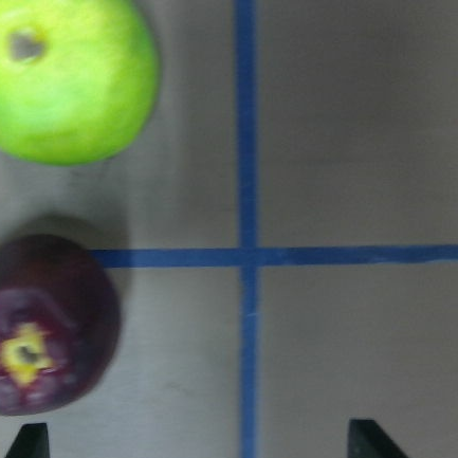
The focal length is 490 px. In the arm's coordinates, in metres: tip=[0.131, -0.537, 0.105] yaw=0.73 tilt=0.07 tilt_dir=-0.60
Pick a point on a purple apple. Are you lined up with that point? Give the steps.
Purple apple: at (31, 343)
Going straight down, the gripper lands at: (178, 327)
Error right in the picture ≈ -0.058 m
Error up in the picture ≈ 0.022 m (measured parallel to the ground, though from here the point appears below the landing spot)
Picture right, in the arm's axes = (cos(yaw), sin(yaw)) = (cos(0.73), sin(0.73)) = (0.745, 0.667)
Picture up, in the arm's axes = (-sin(yaw), cos(yaw)) = (-0.667, 0.745)
Move = error right × picture right + error up × picture up = -0.058 × (0.745, 0.667) + 0.022 × (-0.667, 0.745) = (-0.058, -0.022) m
Goal = tip + move = (0.131, -0.537) + (-0.058, -0.022) = (0.073, -0.559) m
Distance to move = √((-0.058)² + (-0.022)²) = 0.062 m
Lined up (within 0.02 m)? 0.062 ≥ 0.02, so no
